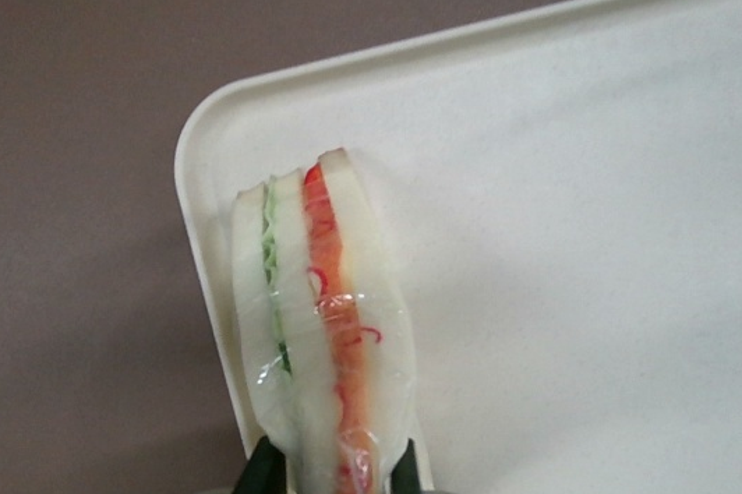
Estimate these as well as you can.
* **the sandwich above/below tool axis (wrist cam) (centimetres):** up by 4
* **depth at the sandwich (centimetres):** 14
